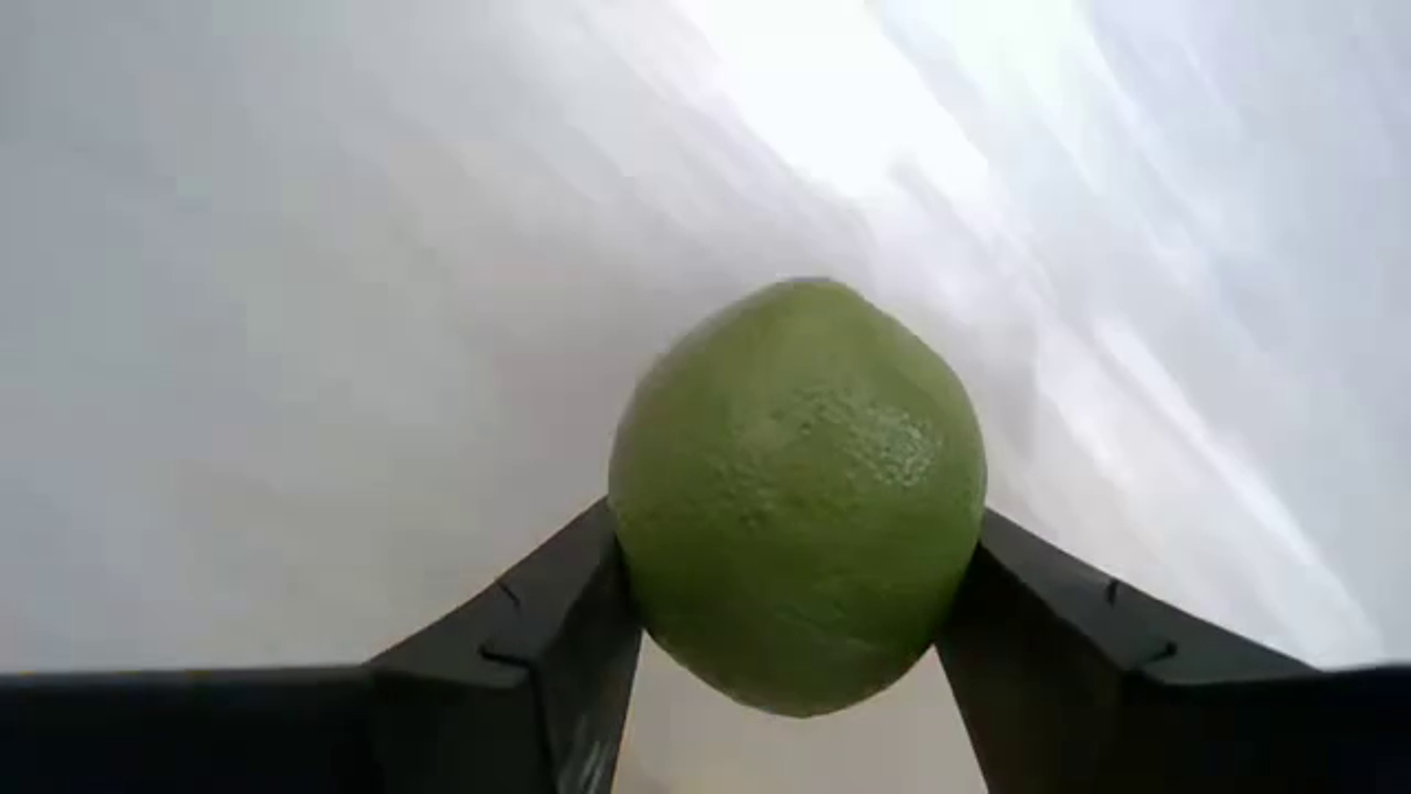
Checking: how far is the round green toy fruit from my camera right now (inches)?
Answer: Around 3.0 in.
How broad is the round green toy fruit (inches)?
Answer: Best guess: 1.8 in.
